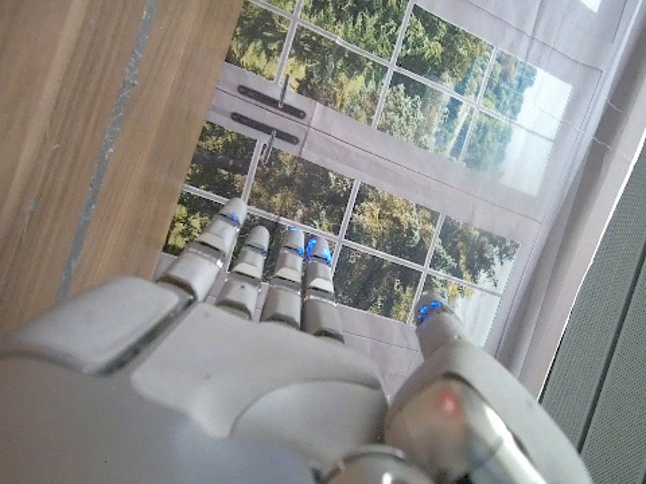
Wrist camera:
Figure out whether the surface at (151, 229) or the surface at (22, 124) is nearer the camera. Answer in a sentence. It's the surface at (22, 124).
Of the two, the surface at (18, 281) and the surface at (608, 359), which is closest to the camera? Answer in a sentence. The surface at (18, 281) sits closer.
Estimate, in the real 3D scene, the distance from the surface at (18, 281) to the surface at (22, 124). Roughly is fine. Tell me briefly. Straight line: 4 inches.
